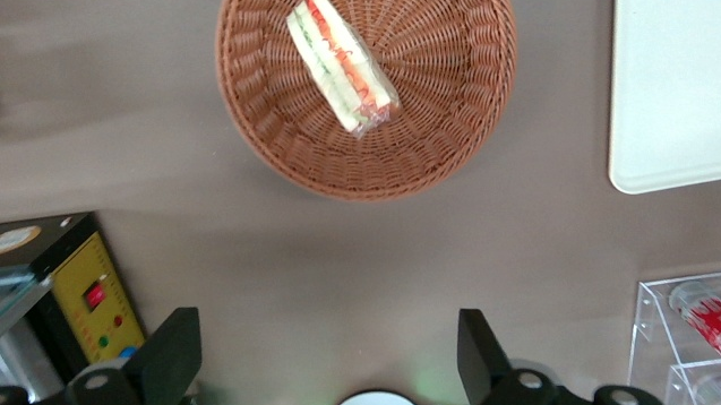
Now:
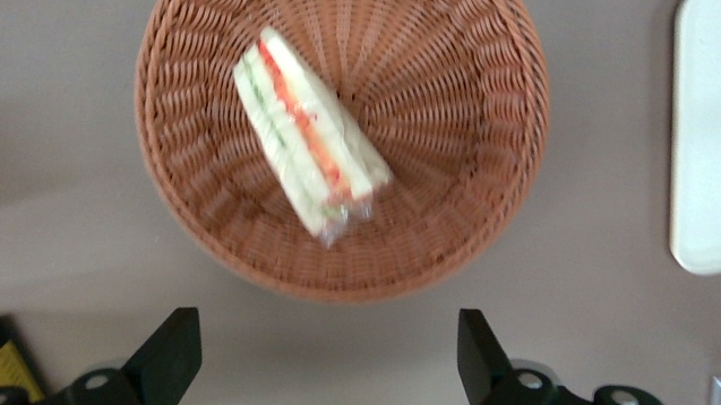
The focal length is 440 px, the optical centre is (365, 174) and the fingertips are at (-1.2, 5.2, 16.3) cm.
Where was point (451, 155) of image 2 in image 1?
[444, 92]
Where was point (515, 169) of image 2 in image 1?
[491, 101]
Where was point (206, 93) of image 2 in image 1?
[263, 37]
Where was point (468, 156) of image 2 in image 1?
[457, 94]
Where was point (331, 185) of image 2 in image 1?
[362, 98]
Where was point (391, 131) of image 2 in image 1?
[400, 72]
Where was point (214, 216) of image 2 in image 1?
[266, 130]
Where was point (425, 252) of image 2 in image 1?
[421, 164]
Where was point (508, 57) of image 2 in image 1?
[489, 17]
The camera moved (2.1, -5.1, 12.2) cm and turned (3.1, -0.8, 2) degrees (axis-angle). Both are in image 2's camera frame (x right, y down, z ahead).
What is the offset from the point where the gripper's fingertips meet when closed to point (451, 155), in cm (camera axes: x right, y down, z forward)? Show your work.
Match in image 1: (444, 92)
Lens distortion: small
Without the rotation = (444, 92) rotated by (-3.1, 0.8, -2) degrees = (447, 113)
Disparity in y = 113 - 155 = -42 px
Pixels from centre = 113 - 174 = -61 px
Depth = (focal length * move down - pixels from centre * move ahead) / disparity = (440 * (-5.1) - (-61) * 12.2) / (-42) = (-2244 - (-744.2)) / (-42) = -1499.8 / (-42) = 35.7 cm
Right of the camera = (x - centre x) * depth / focal length = (451 - 365) * 35.7 / 440 = 7.0 cm
Down from the camera = (y - centre y) * depth / focal length = (155 - 174) * 35.7 / 440 = -1.5 cm
Offset = (right, down, depth) - fingertips = (7.0, -1.5, 35.7) - (-1.2, 5.2, 16.3) = (8.2, -6.7, 19.4) cm
Would closing now pinch that exact spot? no
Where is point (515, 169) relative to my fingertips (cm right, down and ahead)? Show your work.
Match in image 1: (491, 101)
Lens distortion: small
Without the rotation = (491, 101) rotated by (-3.1, 0.8, -2) degrees = (494, 121)
Disparity in y = 121 - 169 = -48 px
Pixels from centre = 121 - 174 = -53 px
Depth = (focal length * move down - pixels from centre * move ahead) / disparity = (440 * (-5.1) - (-53) * 12.2) / (-48) = (-2244 - (-646.6)) / (-48) = -1597.4 / (-48) = 33.3 cm
Right of the camera = (x - centre x) * depth / focal length = (515 - 365) * 33.3 / 440 = 11.4 cm
Down from the camera = (y - centre y) * depth / focal length = (169 - 174) * 33.3 / 440 = -0.4 cm
Offset = (right, down, depth) - fingertips = (11.4, -0.4, 33.3) - (-1.2, 5.2, 16.3) = (12.6, -5.6, 17.0) cm
Would closing now pinch that exact spot? no
